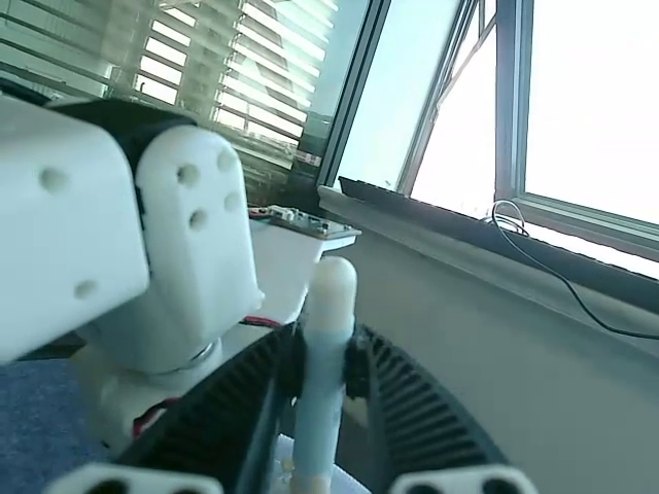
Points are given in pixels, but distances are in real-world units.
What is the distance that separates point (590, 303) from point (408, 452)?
35.5cm

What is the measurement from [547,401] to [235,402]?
41.2 centimetres

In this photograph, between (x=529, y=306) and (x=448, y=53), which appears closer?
(x=529, y=306)

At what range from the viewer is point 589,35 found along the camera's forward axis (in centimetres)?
70.1

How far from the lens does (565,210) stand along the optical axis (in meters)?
0.810

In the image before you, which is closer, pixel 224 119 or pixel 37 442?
pixel 37 442

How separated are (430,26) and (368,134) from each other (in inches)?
7.18

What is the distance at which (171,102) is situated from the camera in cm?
55.5

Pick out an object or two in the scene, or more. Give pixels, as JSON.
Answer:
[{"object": "white pen", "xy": [327, 310]}]

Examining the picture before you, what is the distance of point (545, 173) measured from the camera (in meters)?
0.828

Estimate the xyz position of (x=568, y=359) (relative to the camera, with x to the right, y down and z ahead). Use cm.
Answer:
(20.3, 10.1, 41.9)

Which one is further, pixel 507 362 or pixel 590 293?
pixel 507 362

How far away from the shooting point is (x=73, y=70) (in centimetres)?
49.1

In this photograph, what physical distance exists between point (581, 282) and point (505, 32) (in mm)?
516

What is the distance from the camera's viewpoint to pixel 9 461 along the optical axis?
1.221 ft

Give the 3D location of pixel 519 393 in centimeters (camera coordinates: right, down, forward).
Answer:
(17.1, 14.1, 45.0)

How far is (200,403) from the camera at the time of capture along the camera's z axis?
9.4 cm

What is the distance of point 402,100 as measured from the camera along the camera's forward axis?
2.297 ft
